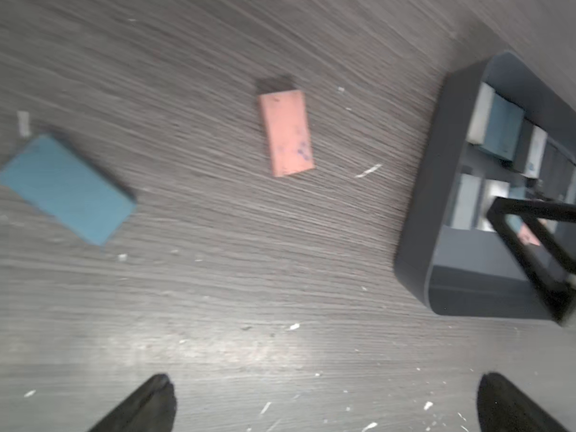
Q1. What is the current distance between the fingertips and the blue eraser at pixel <66, 188> (centimeters)? Digits only.
A1. 13.5

Q2. how far is the hand from the pink eraser at pixel <285, 133> at the finger tips
(Unit: centimeters) Digits only.
A2. 13.2

Q3. Relative to the gripper's current aim, how far over and up or down is the box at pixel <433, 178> (centimeters)? Digits only. Count right and up as positive.
A3. (+8.5, +0.4)

Q4. What is the remaining forward travel for the fingers to reach the box (centimeters)? Digits only.
A4. 16.2

